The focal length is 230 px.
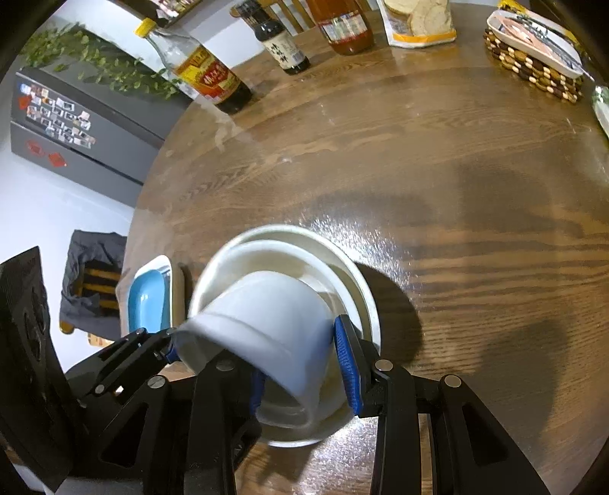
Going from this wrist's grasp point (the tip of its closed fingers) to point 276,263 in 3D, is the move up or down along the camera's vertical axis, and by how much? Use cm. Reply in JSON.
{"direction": "up", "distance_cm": 3.5}

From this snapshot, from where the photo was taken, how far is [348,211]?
0.628 feet

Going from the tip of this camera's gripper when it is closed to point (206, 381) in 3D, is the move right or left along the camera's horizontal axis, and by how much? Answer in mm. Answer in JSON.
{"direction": "left", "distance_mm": 34}

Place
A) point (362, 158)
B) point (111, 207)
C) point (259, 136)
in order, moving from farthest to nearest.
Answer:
point (111, 207), point (259, 136), point (362, 158)

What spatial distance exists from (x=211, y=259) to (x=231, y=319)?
18.9cm

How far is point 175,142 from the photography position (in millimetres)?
453

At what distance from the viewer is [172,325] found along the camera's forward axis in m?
0.233

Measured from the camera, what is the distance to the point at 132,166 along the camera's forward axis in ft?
3.474

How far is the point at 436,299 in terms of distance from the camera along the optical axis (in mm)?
142

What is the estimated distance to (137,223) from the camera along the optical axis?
445 mm

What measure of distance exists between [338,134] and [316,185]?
0.065m

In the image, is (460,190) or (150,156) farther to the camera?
(150,156)

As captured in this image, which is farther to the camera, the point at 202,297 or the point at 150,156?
the point at 150,156

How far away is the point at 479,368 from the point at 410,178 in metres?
0.155

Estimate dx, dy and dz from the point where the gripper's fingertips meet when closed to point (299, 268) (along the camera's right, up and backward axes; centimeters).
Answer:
(-0.3, 3.2, -1.7)

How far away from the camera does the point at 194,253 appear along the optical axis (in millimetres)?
283

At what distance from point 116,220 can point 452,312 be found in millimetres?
2131

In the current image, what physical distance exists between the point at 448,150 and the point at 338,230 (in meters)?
0.124

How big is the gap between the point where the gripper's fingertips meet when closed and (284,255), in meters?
0.044

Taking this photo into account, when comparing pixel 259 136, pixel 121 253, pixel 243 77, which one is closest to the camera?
pixel 259 136

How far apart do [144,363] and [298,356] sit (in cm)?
9.3

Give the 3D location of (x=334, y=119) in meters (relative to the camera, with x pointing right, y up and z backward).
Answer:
(0.036, 0.156, -0.225)

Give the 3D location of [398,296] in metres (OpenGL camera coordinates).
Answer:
(0.068, -0.025, -0.156)

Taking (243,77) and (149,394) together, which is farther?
(243,77)

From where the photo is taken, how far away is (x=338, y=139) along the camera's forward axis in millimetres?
215

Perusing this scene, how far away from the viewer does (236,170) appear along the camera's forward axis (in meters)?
0.283

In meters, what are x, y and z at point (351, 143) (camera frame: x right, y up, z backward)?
(0.048, 0.114, -0.206)
